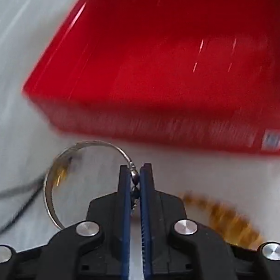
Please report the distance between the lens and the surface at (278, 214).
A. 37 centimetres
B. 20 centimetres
B.
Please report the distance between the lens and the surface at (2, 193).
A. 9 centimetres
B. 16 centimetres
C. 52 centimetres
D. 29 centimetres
D.
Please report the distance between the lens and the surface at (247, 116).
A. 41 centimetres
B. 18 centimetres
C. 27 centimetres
B.
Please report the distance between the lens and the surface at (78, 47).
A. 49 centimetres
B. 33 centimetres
B.
